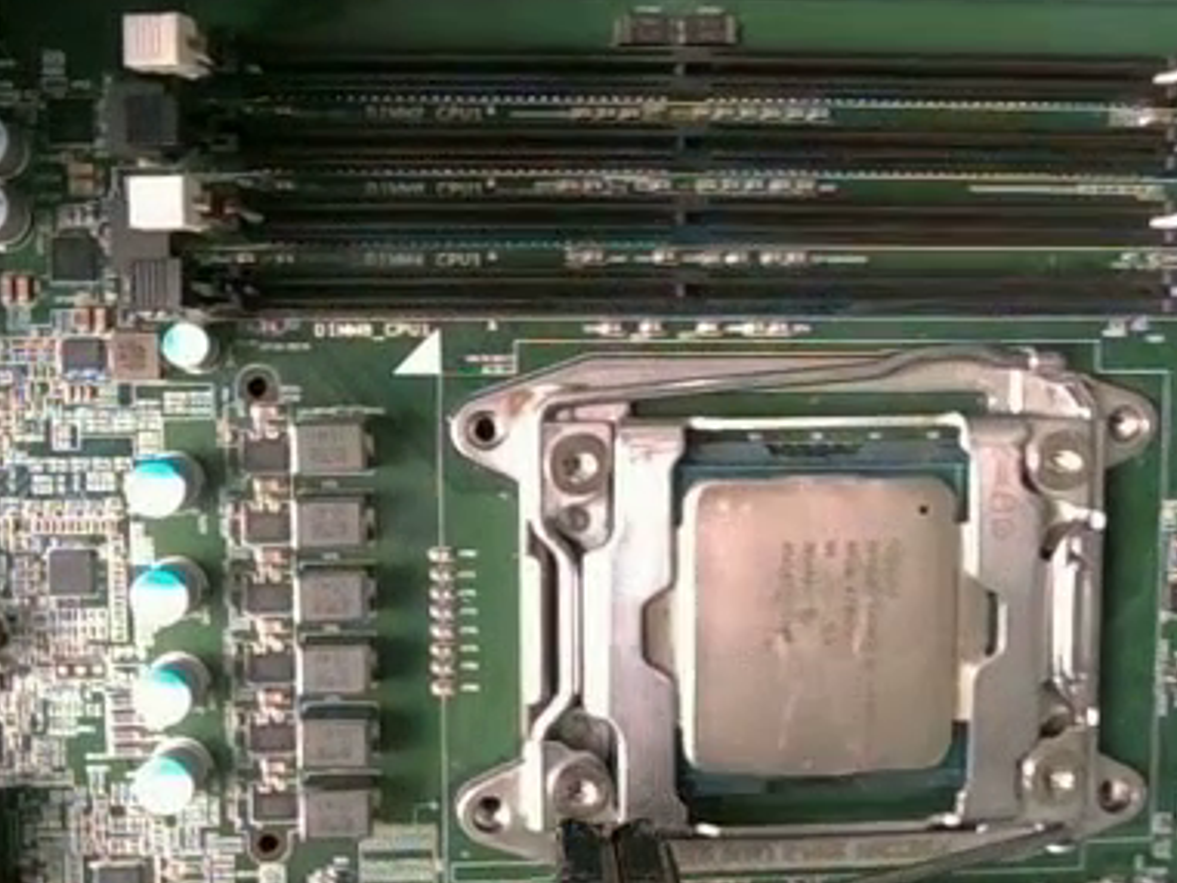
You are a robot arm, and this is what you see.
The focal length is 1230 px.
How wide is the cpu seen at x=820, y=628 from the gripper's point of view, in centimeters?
roughly 4.2 cm

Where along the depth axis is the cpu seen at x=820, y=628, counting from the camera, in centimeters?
roughly 17.5 cm

